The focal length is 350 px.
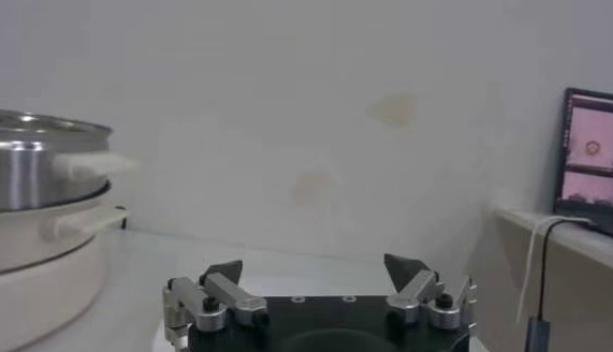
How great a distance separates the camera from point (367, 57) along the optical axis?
0.691 m

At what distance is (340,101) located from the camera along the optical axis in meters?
0.698

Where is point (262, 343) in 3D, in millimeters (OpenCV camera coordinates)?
(-17, 64, 133)

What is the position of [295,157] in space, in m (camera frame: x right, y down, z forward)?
(-0.022, -0.037, 0.706)

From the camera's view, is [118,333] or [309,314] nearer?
[309,314]

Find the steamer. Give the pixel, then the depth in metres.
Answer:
[17,172], 0.306 metres

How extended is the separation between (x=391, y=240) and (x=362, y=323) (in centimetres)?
61.4

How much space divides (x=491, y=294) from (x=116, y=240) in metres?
0.771

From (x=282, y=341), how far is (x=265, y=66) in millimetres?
619

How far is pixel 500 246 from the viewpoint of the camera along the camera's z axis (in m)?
0.747

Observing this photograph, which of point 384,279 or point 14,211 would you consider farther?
point 384,279

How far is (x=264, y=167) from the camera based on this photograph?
2.315 ft

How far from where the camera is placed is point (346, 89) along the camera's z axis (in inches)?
27.39

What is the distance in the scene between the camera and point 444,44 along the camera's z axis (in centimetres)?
69.5

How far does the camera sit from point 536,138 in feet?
2.393

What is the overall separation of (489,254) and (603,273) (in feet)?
0.612

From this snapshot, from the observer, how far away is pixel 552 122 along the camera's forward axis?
727mm

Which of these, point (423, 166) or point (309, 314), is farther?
point (423, 166)
